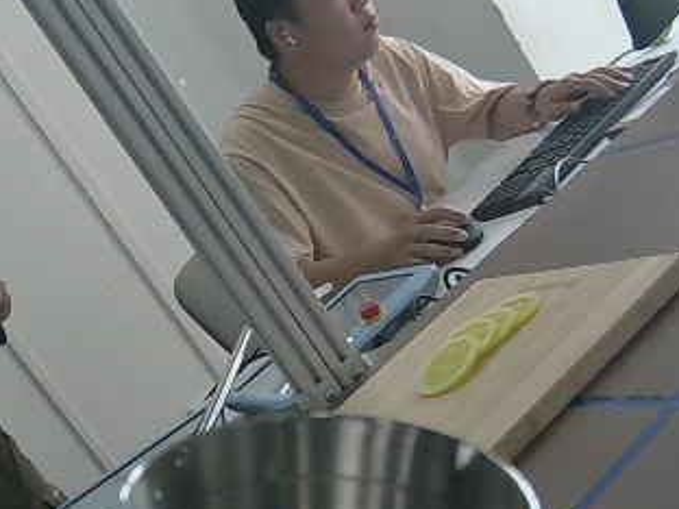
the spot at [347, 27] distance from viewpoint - 1.68 metres
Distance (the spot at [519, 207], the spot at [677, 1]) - 0.34 metres
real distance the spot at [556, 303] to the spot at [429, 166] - 1.09 metres
